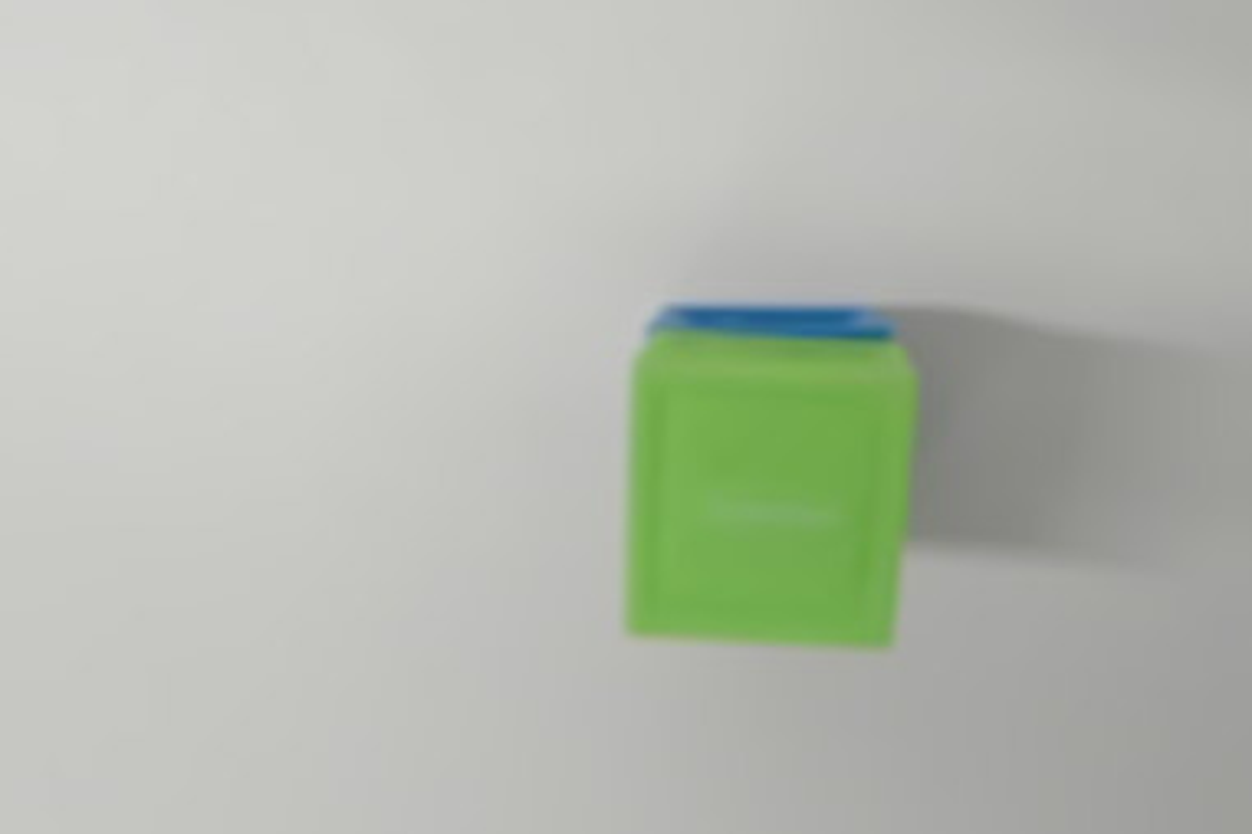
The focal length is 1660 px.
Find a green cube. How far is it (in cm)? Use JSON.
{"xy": [773, 441], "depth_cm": 31.5}
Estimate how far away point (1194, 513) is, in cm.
42.6
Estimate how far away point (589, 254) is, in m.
0.41
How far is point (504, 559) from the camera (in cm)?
43.3
